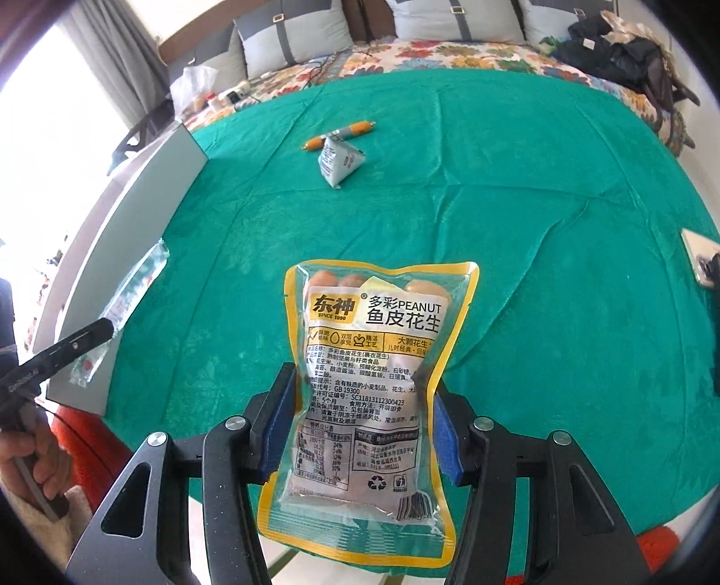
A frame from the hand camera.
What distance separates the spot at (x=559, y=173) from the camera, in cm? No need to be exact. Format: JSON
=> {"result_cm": 21}
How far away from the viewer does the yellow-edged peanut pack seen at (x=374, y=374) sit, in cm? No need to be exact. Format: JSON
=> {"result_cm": 10}
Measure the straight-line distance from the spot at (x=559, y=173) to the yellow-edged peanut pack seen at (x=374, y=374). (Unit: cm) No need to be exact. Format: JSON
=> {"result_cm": 28}
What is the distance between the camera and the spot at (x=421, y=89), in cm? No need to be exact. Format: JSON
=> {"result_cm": 35}
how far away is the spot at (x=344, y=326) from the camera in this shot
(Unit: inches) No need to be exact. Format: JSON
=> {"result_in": 4}
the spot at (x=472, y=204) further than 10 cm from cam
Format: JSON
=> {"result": true}
